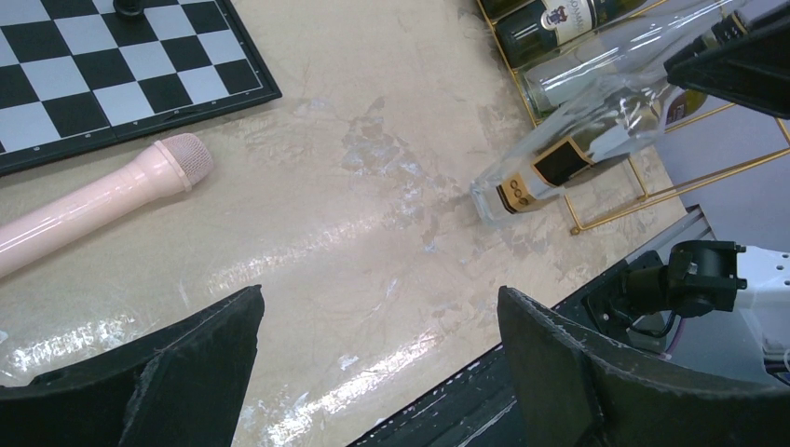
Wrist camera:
* **the pink microphone lateral position vs fingertips:** Left 7.2 in.
* **the pink microphone ahead of fingertips along the gripper's axis:** 7.2 in.
